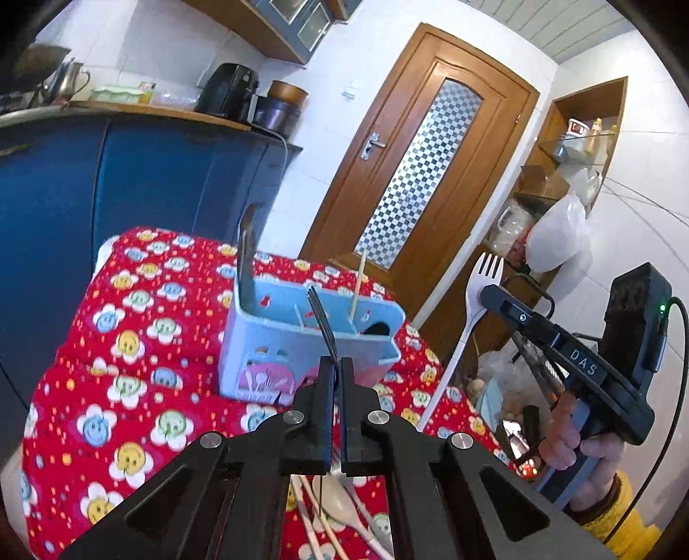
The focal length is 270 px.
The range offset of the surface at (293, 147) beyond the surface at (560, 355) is 4.0 feet.
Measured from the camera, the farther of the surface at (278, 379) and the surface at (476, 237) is the surface at (476, 237).
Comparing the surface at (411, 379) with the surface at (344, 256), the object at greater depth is the surface at (344, 256).
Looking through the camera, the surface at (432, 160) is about 4.4 feet away.
